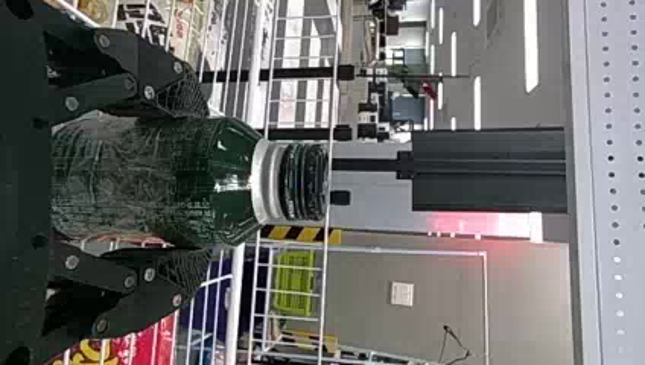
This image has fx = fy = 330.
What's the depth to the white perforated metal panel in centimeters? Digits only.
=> 31.8
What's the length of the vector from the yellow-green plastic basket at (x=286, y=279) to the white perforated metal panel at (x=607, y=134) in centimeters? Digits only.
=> 155.2
